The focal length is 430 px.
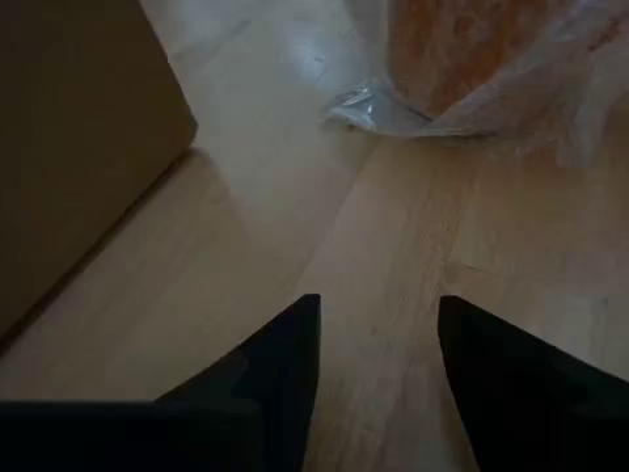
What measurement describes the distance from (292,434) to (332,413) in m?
0.042

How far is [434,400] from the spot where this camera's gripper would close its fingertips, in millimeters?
28

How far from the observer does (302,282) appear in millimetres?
143

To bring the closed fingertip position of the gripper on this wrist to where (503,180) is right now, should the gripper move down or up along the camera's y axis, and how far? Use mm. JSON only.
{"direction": "up", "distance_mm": 40}

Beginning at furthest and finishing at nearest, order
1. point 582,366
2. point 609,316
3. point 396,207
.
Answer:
point 396,207
point 609,316
point 582,366

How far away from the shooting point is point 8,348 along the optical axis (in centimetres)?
15.0

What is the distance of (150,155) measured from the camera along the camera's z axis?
17.9 cm

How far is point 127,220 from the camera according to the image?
0.180 meters

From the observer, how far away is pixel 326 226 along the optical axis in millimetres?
158

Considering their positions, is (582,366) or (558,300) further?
(558,300)

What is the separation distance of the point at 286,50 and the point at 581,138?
17.3 centimetres

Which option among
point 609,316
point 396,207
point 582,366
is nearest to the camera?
point 582,366

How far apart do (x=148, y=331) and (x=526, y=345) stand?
0.379ft

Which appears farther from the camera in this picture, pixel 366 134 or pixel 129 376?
pixel 366 134

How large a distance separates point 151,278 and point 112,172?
0.147 feet

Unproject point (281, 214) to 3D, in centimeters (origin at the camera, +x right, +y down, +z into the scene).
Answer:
(-1.3, -0.8, 16.6)

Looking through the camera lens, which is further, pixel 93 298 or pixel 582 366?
pixel 93 298

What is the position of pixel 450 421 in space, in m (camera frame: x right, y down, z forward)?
(0.034, 0.047, 0.105)

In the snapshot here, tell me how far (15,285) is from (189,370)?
6.9cm

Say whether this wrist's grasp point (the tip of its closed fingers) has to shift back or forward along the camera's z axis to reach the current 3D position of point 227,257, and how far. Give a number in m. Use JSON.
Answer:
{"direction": "forward", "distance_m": 0.048}

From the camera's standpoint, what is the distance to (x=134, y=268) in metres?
0.162

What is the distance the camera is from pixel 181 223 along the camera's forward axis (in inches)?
6.82

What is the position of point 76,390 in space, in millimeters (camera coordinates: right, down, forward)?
(-72, 47, 132)

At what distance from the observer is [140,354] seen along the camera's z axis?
0.136 metres

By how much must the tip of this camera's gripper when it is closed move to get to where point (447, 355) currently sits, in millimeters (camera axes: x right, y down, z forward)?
(15, 8, -12)

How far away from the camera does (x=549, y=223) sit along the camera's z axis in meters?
0.136

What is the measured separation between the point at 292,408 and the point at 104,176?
0.129 meters
